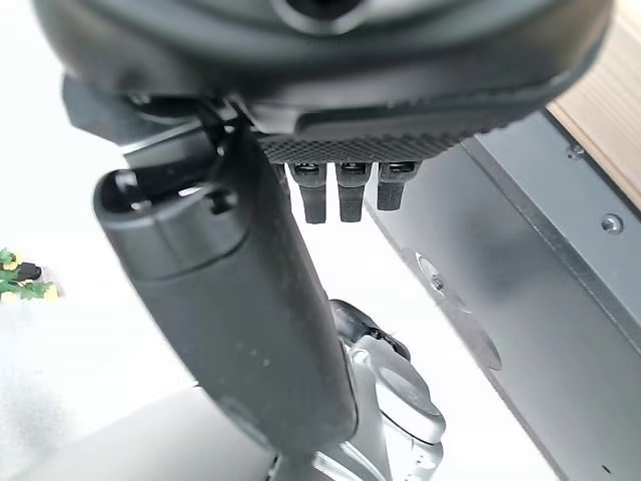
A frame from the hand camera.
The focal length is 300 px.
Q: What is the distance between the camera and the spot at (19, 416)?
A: The spot at (19, 416) appears at a camera distance of 592 millimeters.
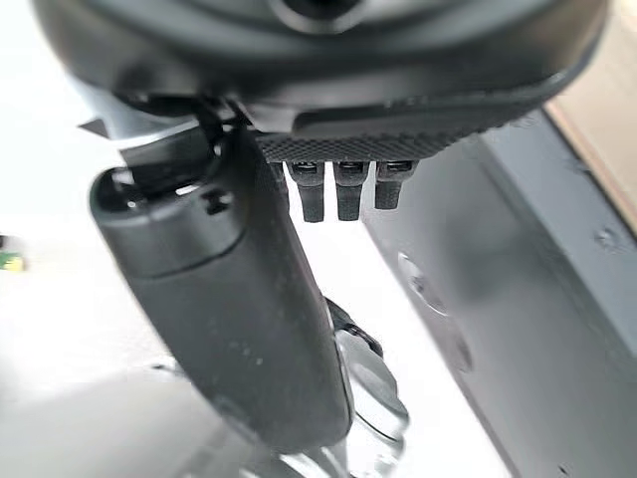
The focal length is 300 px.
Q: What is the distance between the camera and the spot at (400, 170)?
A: The spot at (400, 170) appears at a camera distance of 116 millimeters.
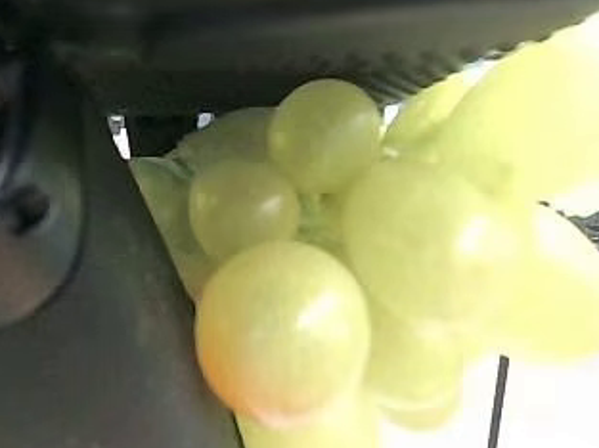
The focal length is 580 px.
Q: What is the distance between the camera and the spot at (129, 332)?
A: The spot at (129, 332) appears at a camera distance of 63 millimeters.
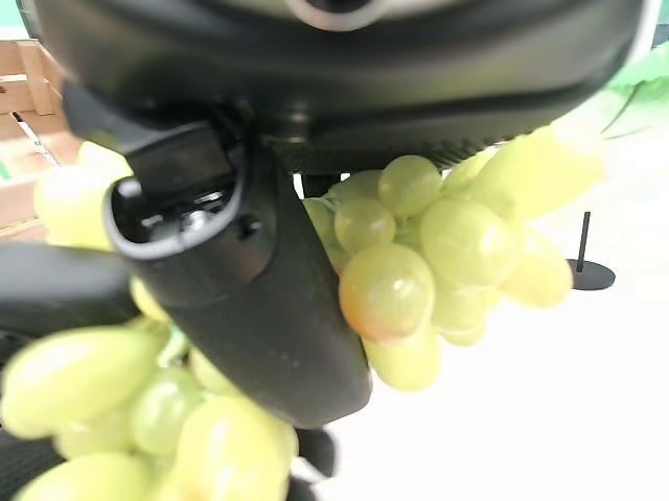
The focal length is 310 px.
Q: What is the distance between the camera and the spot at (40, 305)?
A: The spot at (40, 305) appears at a camera distance of 89 millimeters.
